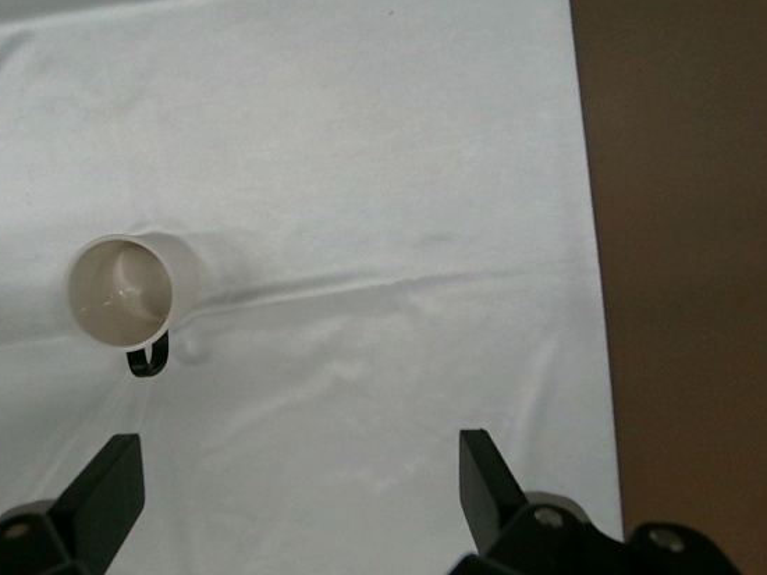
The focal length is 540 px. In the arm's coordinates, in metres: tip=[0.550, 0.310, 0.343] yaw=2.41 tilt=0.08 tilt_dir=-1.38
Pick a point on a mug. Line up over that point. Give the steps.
Mug: pixel (132, 286)
Going straight down, the gripper lands at: (347, 280)
Gap right in the image ≈ -0.203 m
Gap up in the image ≈ -0.002 m
Image right, in the arm's axes = (cos(yaw), sin(yaw)) = (cos(2.41), sin(2.41)) = (-0.744, 0.668)
Image up, in the arm's axes = (-sin(yaw), cos(yaw)) = (-0.668, -0.744)
Move = gap right · image right + gap up · image up = -0.203 · (-0.744, 0.668) + (-0.002) · (-0.668, -0.744) = (0.152, -0.134) m
Target = tip + move = (0.550, 0.310) + (0.152, -0.134) = (0.702, 0.176) m
Length of the move = √(0.152² + (-0.134)²) = 0.203 m
Lined up before moving (within 0.02 m)? 0.203 ≥ 0.02, so no
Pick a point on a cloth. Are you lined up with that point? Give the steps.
Cloth: pixel (340, 107)
Going straight down, the gripper lands at: (347, 280)
Gap right in the image ≈ -0.005 m
Gap up in the image ≈ 0.161 m
Image right, in the arm's axes = (cos(yaw), sin(yaw)) = (cos(2.41), sin(2.41)) = (-0.744, 0.668)
Image up, in the arm's axes = (-sin(yaw), cos(yaw)) = (-0.668, -0.744)
Move = gap right · image right + gap up · image up = -0.005 · (-0.744, 0.668) + 0.161 · (-0.668, -0.744) = (-0.104, -0.123) m
Target = tip + move = (0.550, 0.310) + (-0.104, -0.123) = (0.446, 0.187) m
Length of the move = √((-0.104)² + (-0.123)²) = 0.161 m
Lined up (within 0.02 m)? 0.161 ≥ 0.02, so no
